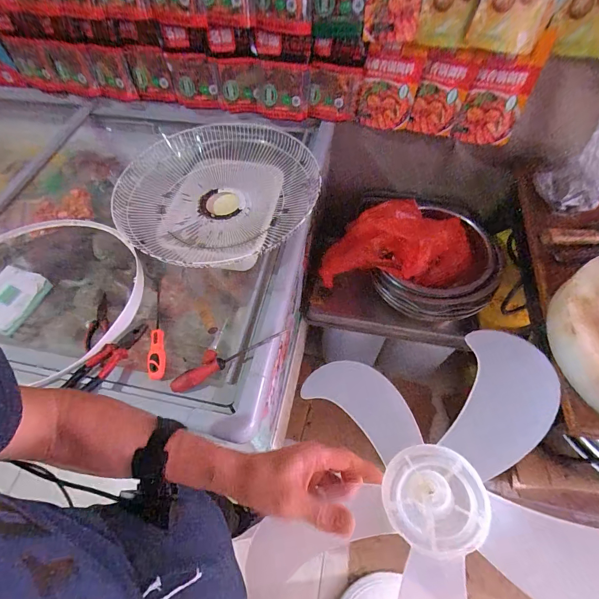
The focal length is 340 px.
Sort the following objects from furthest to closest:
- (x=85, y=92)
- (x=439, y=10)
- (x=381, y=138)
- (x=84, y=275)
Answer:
(x=85, y=92), (x=381, y=138), (x=84, y=275), (x=439, y=10)

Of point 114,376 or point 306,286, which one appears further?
point 306,286

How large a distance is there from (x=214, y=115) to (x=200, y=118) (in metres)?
0.11

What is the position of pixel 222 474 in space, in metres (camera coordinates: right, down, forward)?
(-0.079, 0.180, 0.348)

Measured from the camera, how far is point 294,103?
1008 millimetres

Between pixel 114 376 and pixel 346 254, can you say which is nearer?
pixel 114 376

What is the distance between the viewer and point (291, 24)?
81.0cm

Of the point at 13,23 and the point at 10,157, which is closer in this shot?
the point at 13,23

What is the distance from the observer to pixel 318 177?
0.73 metres

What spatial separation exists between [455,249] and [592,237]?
0.30m

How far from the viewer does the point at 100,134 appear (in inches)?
47.63

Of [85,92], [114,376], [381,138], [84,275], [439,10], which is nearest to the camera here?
[114,376]

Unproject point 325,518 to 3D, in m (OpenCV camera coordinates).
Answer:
(0.024, 0.203, 0.316)

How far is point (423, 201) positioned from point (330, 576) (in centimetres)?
129.3

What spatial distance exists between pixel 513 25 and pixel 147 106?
105.0 centimetres

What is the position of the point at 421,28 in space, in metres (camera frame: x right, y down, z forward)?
(0.275, -0.615, 0.779)

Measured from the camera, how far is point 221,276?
91.6 centimetres

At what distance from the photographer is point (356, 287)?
3.557 ft

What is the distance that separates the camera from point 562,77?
795mm

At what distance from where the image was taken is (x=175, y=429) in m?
0.38

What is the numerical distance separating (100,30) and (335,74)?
702 millimetres

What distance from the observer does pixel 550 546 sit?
0.904 feet

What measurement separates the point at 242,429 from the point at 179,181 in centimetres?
59.1
